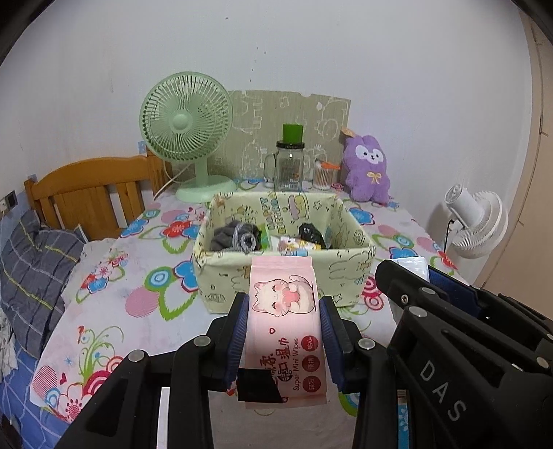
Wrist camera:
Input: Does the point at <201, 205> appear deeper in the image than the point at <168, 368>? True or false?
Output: True.
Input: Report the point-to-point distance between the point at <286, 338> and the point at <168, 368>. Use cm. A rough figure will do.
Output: Approx. 6 centimeters.
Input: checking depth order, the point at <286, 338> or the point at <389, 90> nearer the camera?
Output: The point at <286, 338>.
